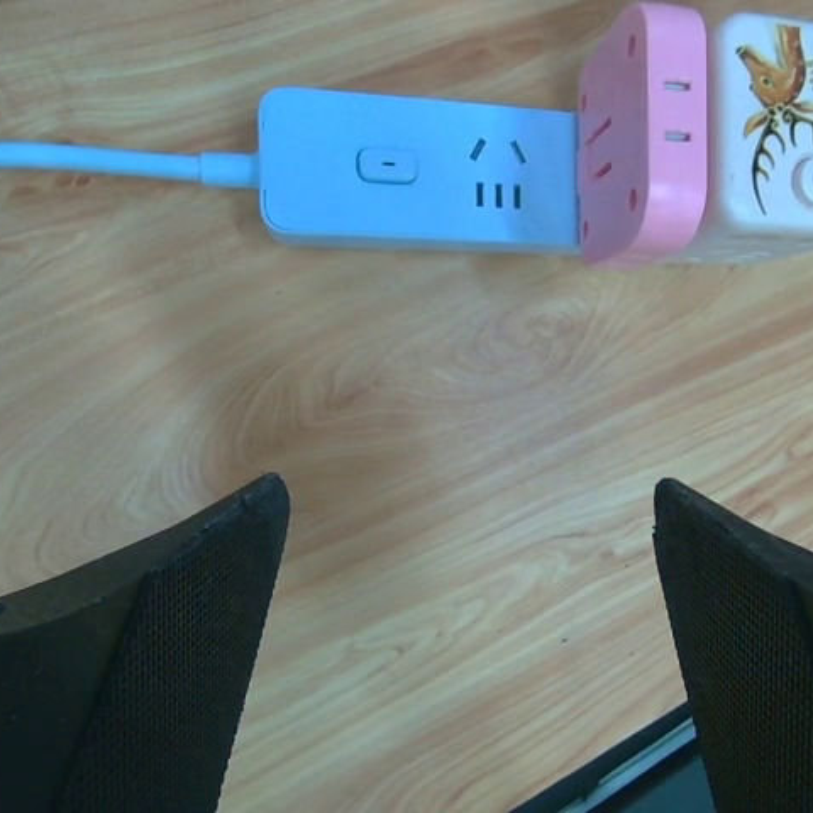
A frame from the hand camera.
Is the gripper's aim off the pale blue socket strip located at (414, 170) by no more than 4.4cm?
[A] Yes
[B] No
[A] Yes
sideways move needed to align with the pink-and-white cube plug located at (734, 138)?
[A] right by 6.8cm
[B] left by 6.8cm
[A] right by 6.8cm
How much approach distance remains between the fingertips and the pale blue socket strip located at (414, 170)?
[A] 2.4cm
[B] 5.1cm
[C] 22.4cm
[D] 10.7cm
[D] 10.7cm
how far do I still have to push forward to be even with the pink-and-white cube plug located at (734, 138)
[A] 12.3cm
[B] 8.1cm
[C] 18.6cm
[B] 8.1cm
